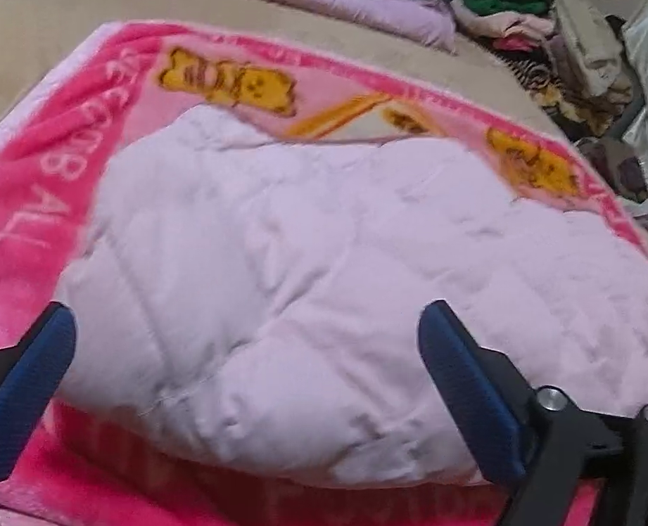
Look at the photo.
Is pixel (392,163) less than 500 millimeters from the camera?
Yes
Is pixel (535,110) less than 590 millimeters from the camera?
No
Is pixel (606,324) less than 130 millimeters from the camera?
No
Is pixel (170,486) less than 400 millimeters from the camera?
Yes
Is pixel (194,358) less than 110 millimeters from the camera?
No
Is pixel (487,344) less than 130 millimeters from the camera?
No
